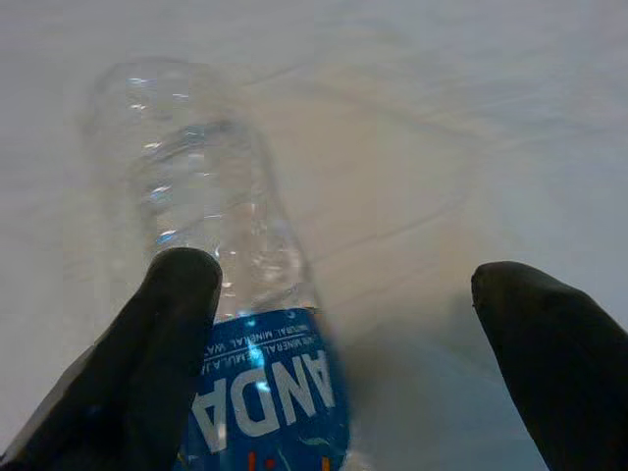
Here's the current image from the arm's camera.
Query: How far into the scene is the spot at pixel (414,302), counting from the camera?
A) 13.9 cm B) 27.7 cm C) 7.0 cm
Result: A) 13.9 cm
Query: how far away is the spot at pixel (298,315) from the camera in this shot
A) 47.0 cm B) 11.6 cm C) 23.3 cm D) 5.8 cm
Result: B) 11.6 cm
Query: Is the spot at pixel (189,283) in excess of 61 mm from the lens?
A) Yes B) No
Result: A) Yes
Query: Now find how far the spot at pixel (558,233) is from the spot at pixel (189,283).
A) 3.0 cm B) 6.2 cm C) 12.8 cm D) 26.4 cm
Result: C) 12.8 cm
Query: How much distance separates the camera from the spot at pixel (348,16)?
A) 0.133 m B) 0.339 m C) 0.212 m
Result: C) 0.212 m
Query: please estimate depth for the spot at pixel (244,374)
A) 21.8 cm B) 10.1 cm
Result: B) 10.1 cm
